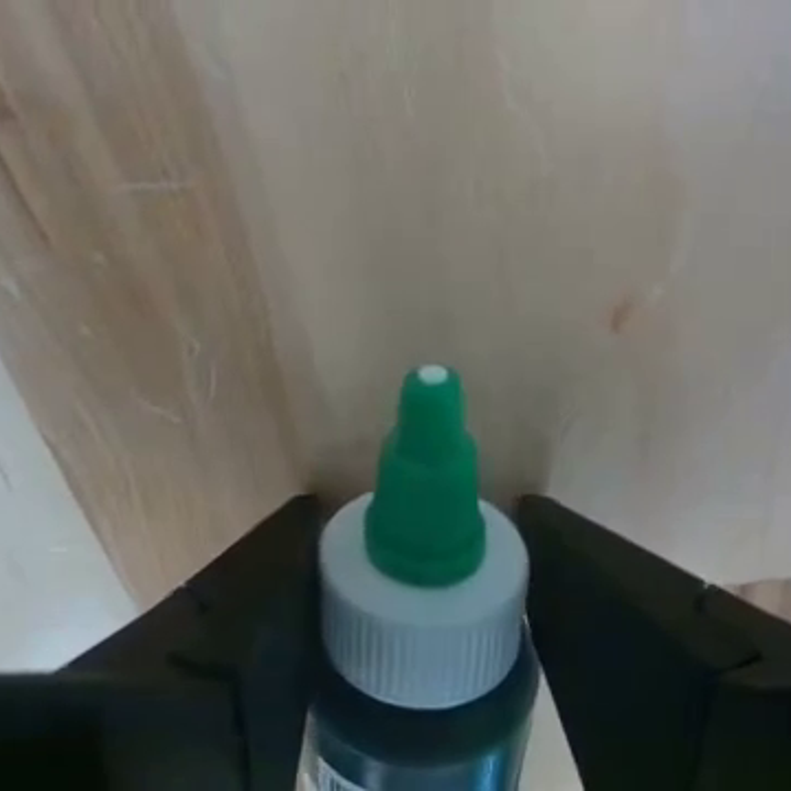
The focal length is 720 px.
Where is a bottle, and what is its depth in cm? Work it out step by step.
Pixel: (425, 699)
Edge pixels: (321, 577), (526, 577)
Size in pixels = 526 - 321 = 205 px
Physical size ≈ 2.5 cm
Depth = focal length · physical size / size in pixels = 720 · 2.5 / 205 = 8.8 cm
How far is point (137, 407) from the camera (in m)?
0.103
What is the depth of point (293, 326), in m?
0.095
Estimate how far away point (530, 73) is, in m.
0.077
